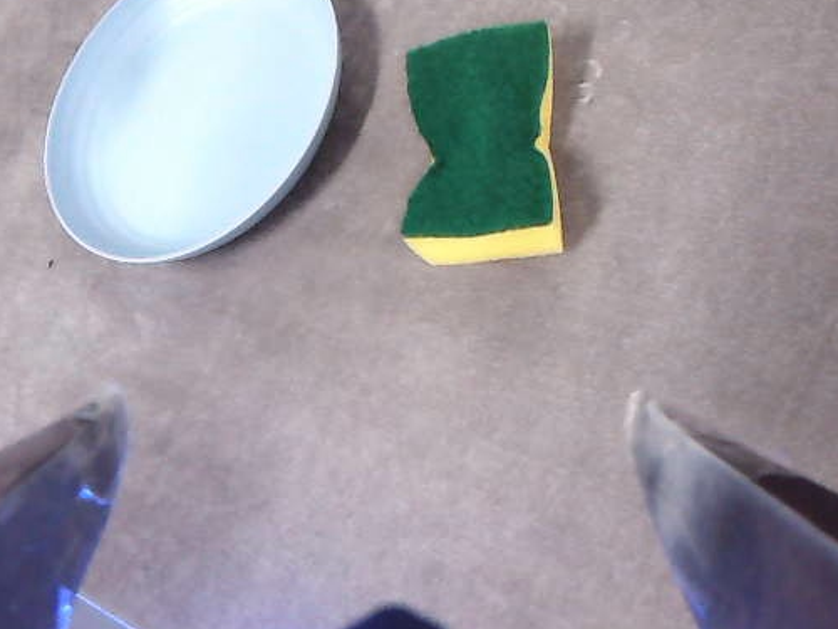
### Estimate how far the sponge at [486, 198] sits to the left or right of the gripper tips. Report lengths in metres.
For the sponge at [486, 198]: 0.044 metres to the right.

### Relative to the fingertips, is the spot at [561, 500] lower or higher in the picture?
In the picture, the spot at [561, 500] appears lower than the fingertips.

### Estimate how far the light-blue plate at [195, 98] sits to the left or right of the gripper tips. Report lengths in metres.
For the light-blue plate at [195, 98]: 0.109 metres to the left.

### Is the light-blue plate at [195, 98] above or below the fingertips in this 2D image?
In the 2D image, the light-blue plate at [195, 98] is above the fingertips.

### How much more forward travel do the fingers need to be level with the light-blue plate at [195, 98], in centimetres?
Around 33.7 centimetres forward.

